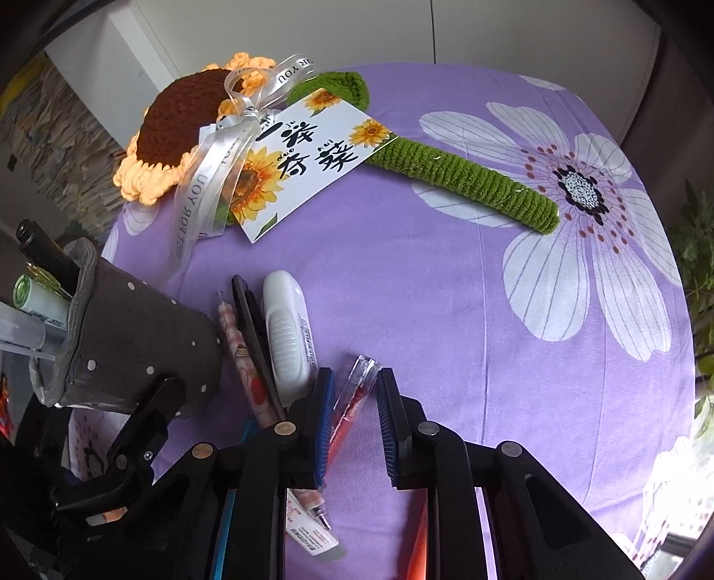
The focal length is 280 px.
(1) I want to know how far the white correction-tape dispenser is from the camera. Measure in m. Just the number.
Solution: 0.122
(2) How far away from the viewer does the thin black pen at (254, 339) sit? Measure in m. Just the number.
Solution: 0.134
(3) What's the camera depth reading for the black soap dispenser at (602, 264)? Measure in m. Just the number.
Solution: Not found.
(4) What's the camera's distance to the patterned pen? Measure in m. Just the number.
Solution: 0.132
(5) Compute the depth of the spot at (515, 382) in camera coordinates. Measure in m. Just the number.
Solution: 0.117
